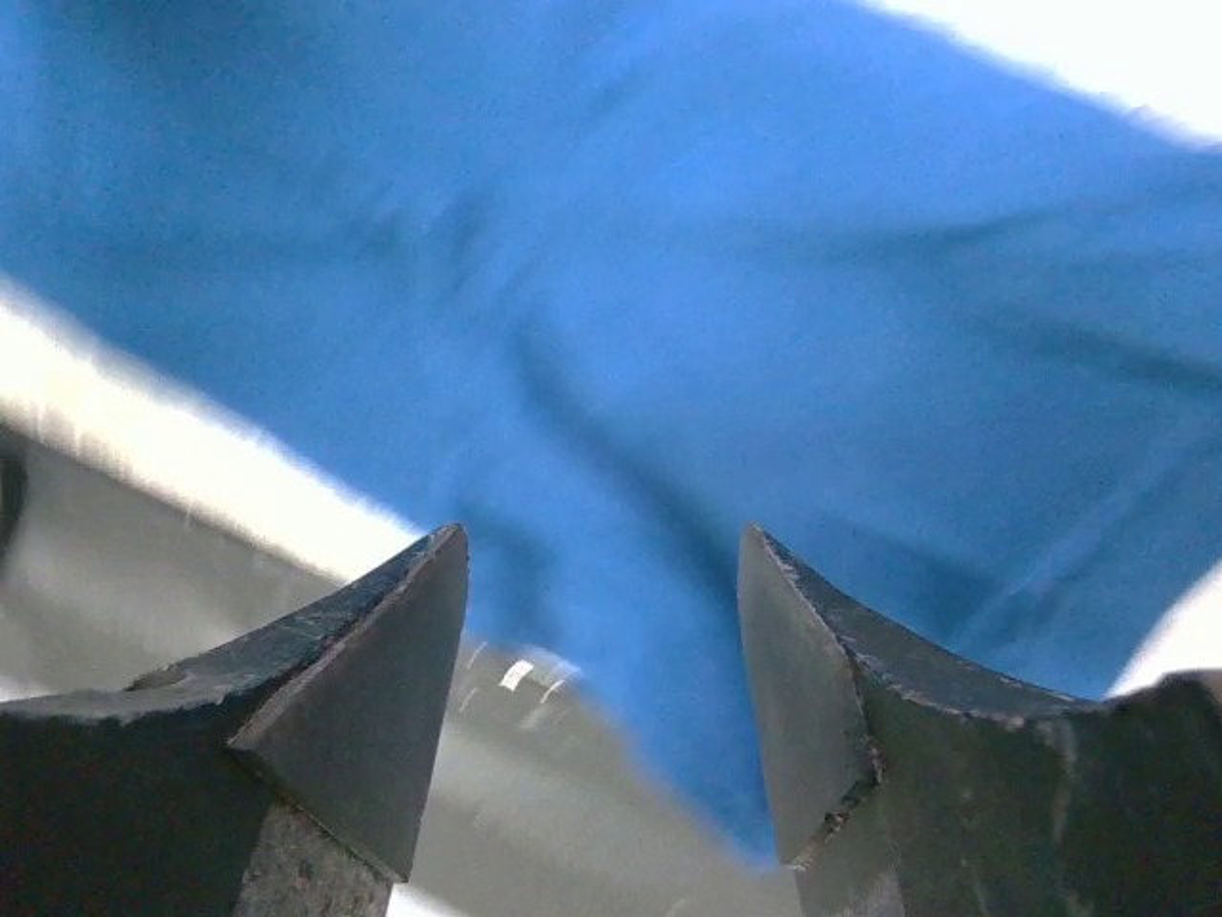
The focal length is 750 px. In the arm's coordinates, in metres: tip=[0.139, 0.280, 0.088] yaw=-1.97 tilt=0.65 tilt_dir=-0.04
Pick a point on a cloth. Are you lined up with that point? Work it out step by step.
Cloth: at (608, 285)
Going straight down, the gripper lands at: (680, 448)
Offset right in the picture ≈ -0.022 m
Offset up in the picture ≈ 0.047 m
Picture right, in the arm's axes = (cos(yaw), sin(yaw)) = (cos(-1.97), sin(-1.97)) = (-0.389, -0.921)
Picture up, in the arm's axes = (-sin(yaw), cos(yaw)) = (0.921, -0.389)
Move = offset right × picture right + offset up × picture up = -0.022 × (-0.389, -0.921) + 0.047 × (0.921, -0.389) = (0.052, 0.002) m
New position = tip + move = (0.139, 0.280) + (0.052, 0.002) = (0.191, 0.282) m
Length of the move = √(0.052² + 0.002²) = 0.052 m
Lined up (within 0.02 m)? 0.052 ≥ 0.02, so no
